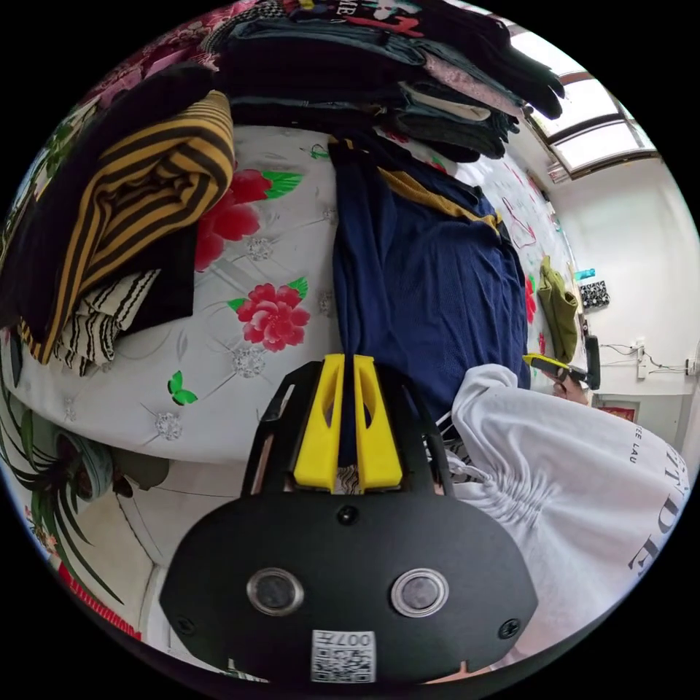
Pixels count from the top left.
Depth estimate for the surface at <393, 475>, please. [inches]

approx. 2.4 in

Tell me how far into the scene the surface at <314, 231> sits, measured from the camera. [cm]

approx. 23.9 cm

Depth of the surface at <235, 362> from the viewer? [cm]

approx. 19.4 cm

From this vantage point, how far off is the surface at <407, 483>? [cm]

approx. 5.9 cm

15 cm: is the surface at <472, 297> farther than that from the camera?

yes

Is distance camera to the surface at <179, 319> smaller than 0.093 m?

no

